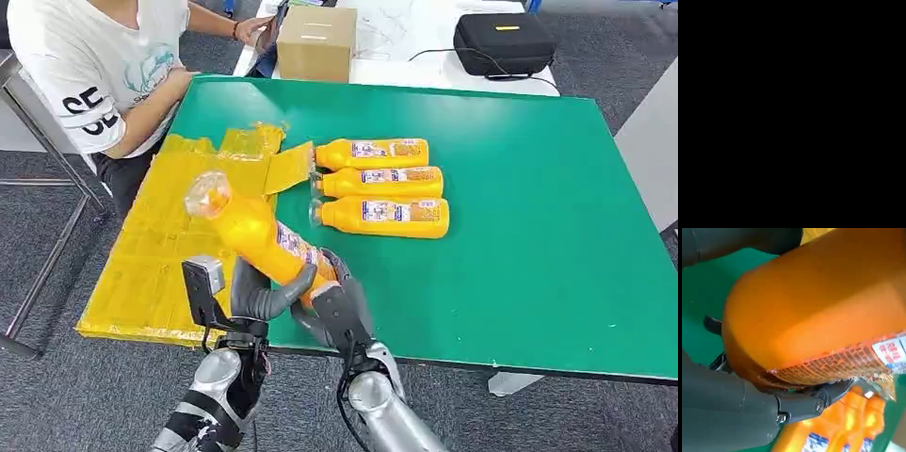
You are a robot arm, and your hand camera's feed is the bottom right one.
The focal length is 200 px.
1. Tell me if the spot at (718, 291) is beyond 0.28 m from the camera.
nope
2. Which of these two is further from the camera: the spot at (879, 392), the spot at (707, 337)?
the spot at (879, 392)
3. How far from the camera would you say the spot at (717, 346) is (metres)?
roughly 0.226 m
